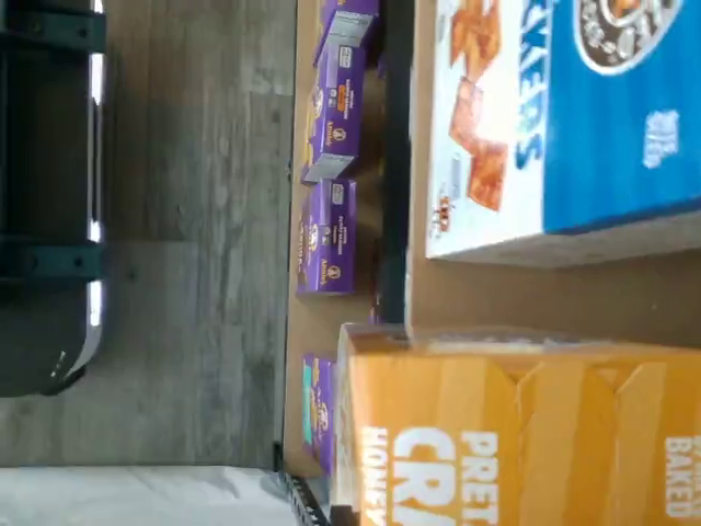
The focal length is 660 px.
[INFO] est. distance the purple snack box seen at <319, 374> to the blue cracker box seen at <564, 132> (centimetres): 67.1
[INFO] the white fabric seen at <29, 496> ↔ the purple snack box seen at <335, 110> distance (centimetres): 68.6
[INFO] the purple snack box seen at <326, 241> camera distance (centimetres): 80.3
